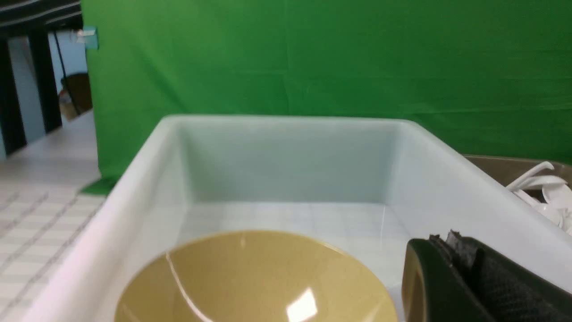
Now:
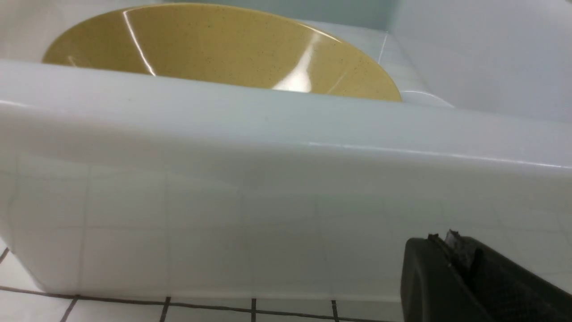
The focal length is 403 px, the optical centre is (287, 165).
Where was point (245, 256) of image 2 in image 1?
out of view
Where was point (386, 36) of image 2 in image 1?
[384, 209]
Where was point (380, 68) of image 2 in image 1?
[376, 281]
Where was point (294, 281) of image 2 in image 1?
out of view
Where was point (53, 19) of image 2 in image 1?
[120, 282]
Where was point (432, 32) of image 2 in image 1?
[422, 212]
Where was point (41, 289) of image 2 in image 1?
out of view
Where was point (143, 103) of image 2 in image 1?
out of view
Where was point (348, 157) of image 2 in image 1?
out of view
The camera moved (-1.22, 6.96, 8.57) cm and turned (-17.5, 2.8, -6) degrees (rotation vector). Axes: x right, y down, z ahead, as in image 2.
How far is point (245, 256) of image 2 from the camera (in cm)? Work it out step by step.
Match in image 1: out of view, so can't triangulate
Depth ≈ 18.3 cm
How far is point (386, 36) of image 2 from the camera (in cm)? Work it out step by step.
Match in image 1: (384, 209)
Lens distortion: small
With the camera's turn undone = (384, 209) rotated by (17.5, -2.8, 6) degrees = (366, 94)
Disparity in y = 94 − 36 = 58 px
Pixels from centre = 94 − 165 = -71 px
Depth = (focal length × move down − pixels from centre × move ahead) ÷ disparity = (403 × 6.96 − (-71) × 8.57) ÷ 58 = (2804.88 − (-608.47)) ÷ 58 = 3413.35 ÷ 58 = 58.9 cm
